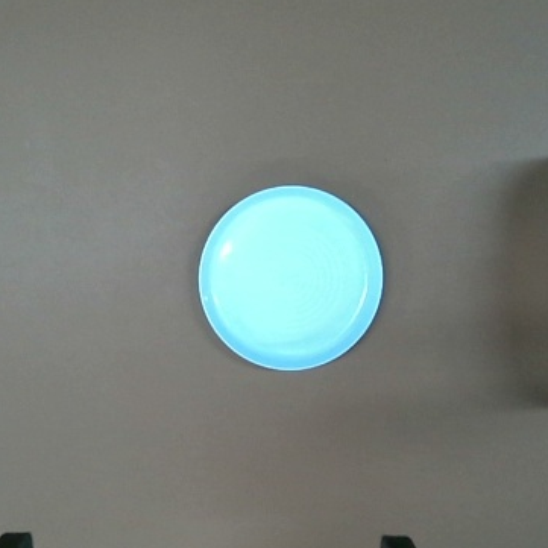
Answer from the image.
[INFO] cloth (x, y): Not in view.
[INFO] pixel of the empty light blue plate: (293, 278)
